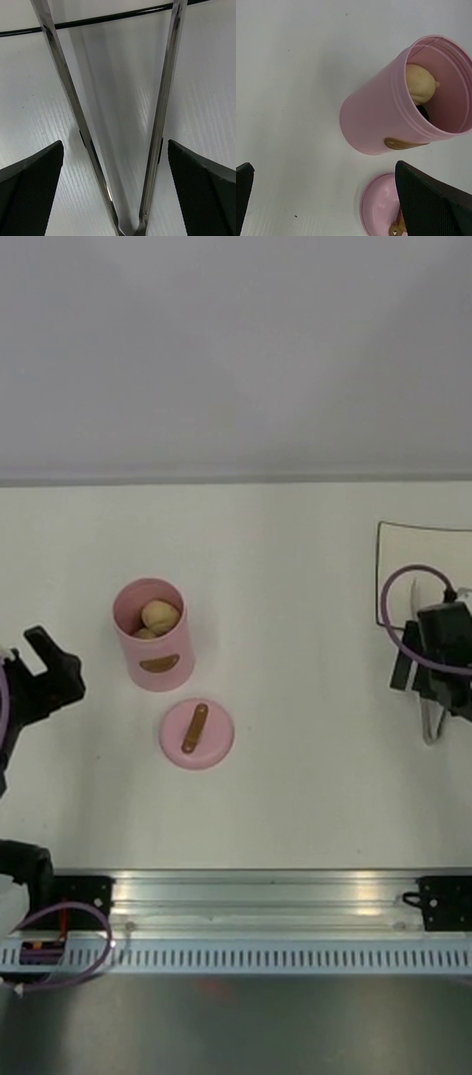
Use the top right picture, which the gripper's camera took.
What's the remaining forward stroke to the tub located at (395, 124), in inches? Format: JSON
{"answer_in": 3.6}
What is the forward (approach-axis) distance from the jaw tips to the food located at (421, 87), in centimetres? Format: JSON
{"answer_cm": 15.0}
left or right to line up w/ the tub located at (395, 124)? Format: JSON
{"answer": "right"}
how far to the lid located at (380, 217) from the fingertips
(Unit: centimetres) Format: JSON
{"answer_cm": 21.9}
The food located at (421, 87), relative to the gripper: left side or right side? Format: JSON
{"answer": "right"}
